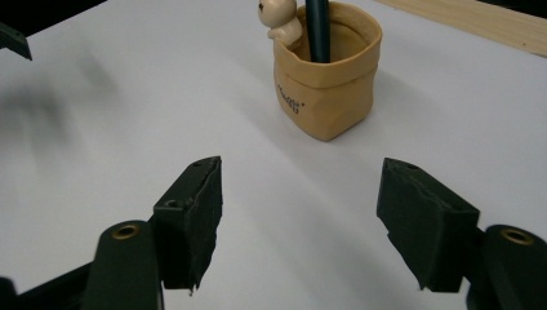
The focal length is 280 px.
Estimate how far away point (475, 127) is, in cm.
21.6
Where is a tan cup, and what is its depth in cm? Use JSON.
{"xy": [324, 91], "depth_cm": 18.8}
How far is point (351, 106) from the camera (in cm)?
20.6
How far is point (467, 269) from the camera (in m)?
0.070
